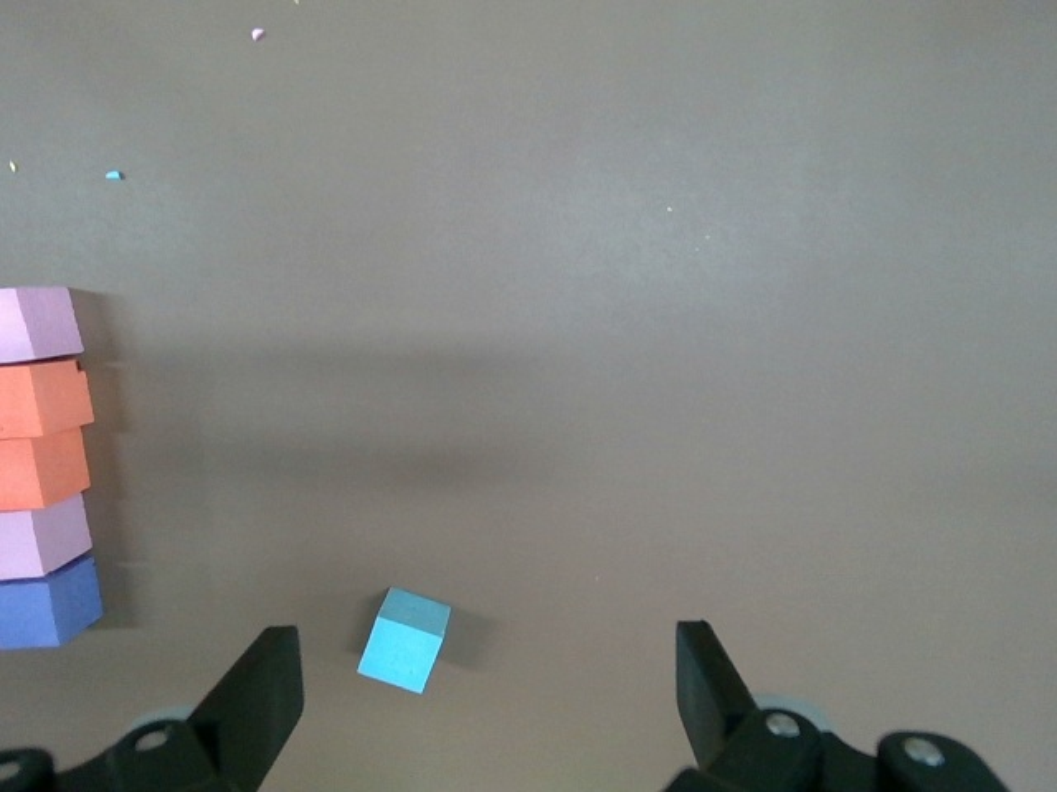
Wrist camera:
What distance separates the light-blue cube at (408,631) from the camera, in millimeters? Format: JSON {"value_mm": 558}
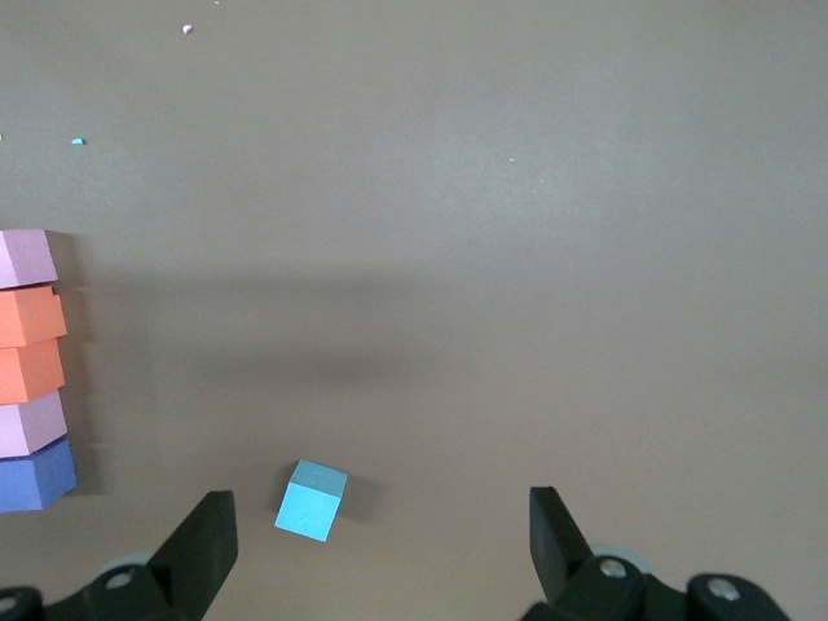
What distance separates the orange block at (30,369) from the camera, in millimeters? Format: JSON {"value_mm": 546}
